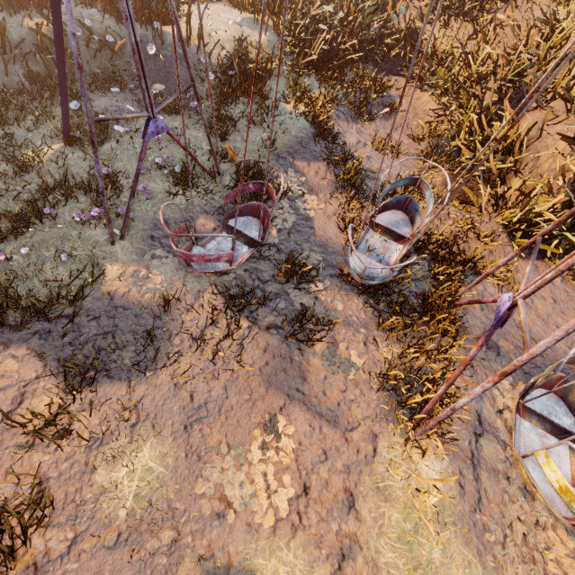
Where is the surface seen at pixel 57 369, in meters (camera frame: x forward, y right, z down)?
(4.06, -3.24, 1.15)

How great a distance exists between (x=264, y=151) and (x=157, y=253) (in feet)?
14.3

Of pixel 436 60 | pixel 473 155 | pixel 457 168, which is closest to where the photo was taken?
pixel 473 155

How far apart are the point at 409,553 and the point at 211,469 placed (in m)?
2.58

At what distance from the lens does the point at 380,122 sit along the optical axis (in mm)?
10166

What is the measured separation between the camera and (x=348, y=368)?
4.80 metres

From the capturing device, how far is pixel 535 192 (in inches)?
264

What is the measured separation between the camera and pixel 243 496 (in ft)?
12.1

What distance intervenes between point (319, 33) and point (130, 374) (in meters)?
12.2

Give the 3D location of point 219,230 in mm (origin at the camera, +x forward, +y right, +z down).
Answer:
(5914, -1404, -1166)

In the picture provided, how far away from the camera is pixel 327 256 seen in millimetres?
6238

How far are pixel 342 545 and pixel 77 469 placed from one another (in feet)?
10.7

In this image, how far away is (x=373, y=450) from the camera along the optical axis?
4.05 metres

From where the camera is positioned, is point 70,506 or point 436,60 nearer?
point 70,506

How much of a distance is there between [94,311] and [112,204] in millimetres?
2392

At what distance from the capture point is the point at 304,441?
13.2 ft

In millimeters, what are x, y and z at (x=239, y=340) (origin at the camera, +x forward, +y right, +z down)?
(4879, -808, 897)

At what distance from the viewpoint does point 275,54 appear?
10.7 m

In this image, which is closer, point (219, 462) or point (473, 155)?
point (219, 462)

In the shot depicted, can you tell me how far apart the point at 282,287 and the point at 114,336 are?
2.93m

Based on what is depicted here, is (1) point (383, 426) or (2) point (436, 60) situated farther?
(2) point (436, 60)

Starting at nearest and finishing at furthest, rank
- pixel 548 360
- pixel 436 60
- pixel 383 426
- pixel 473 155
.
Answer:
pixel 383 426 < pixel 548 360 < pixel 473 155 < pixel 436 60

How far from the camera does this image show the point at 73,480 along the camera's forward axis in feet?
11.1
